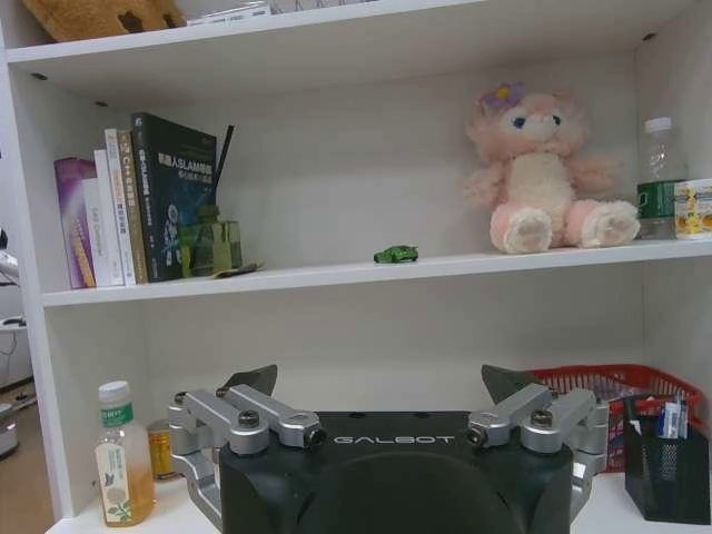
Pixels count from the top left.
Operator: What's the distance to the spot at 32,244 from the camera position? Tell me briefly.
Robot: The distance from the camera to the spot at 32,244 is 63.2cm.
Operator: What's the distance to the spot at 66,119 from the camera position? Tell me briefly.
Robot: The distance from the camera to the spot at 66,119 is 71.3cm.
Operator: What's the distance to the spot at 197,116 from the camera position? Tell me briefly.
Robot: The distance from the camera to the spot at 197,116 is 83.3cm.
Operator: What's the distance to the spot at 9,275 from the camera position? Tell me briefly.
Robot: The distance from the camera to the spot at 9,275 is 265.1cm.
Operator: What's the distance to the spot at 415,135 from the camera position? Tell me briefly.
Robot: The distance from the camera to the spot at 415,135 is 80.0cm.
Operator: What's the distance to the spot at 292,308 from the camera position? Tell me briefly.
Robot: The distance from the camera to the spot at 292,308 is 85.2cm.
